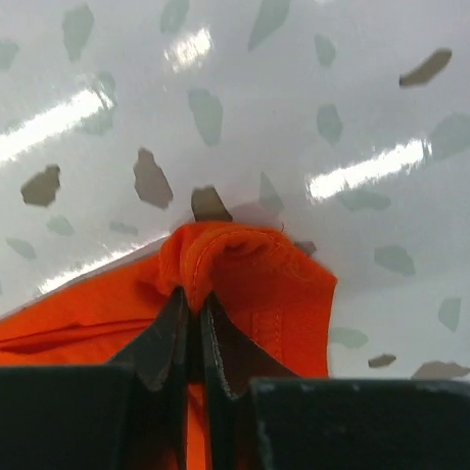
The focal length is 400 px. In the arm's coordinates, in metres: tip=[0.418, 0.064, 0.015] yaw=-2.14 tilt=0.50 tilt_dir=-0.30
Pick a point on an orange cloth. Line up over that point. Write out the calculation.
Orange cloth: pixel (274, 291)
Where the gripper would land: (197, 294)
Error right in the image ~ 0.028 m
Error up in the image ~ 0.005 m
Image right, in the arm's axes = (cos(yaw), sin(yaw)) = (cos(-2.14), sin(-2.14)) = (-0.539, -0.842)
Image up, in the arm's axes = (-sin(yaw), cos(yaw)) = (0.842, -0.539)
Move = error right * image right + error up * image up = 0.028 * (-0.539, -0.842) + 0.005 * (0.842, -0.539) = (-0.011, -0.026) m
New position = tip + move = (0.418, 0.064) + (-0.011, -0.026) = (0.407, 0.038) m
Distance to move = sqrt((-0.011)**2 + (-0.026)**2) = 0.028 m
Lined up before the move (within 0.02 m)? 0.028 >= 0.02, so no
